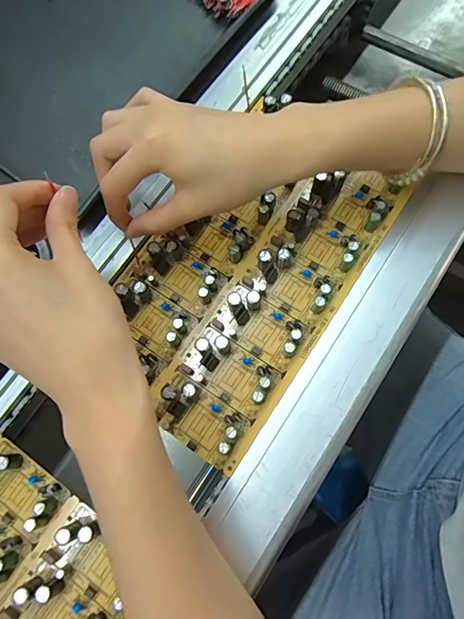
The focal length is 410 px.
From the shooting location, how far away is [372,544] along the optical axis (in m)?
0.45

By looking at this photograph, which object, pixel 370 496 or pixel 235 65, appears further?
pixel 370 496

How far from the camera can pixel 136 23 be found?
1.095 ft

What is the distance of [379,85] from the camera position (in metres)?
0.47

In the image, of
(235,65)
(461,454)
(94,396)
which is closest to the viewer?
(94,396)

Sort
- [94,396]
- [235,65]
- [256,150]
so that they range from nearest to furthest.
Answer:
[94,396] → [256,150] → [235,65]

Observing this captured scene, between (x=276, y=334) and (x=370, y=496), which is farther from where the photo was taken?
(x=370, y=496)

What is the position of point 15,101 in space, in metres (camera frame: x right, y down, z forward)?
(-0.165, -0.158, 0.309)

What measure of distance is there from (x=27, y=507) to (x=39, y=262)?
178 mm

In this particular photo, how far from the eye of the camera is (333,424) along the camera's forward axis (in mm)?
258

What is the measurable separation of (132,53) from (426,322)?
0.44 metres

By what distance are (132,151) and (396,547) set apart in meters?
0.45

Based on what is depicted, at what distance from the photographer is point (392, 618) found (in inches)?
15.75

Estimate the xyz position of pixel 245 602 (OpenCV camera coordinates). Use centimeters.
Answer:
(0.7, 15.5, 21.5)

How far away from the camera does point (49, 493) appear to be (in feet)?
0.84

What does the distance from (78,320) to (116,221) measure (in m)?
0.10

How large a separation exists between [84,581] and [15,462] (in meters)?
0.09

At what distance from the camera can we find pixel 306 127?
9.01 inches

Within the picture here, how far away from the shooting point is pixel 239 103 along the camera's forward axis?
0.33m

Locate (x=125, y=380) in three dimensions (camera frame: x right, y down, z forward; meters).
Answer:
(-0.049, 0.033, 0.186)

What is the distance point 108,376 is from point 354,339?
0.17 metres

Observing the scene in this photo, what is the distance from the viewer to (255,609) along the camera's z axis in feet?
0.72

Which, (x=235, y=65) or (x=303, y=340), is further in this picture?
(x=235, y=65)
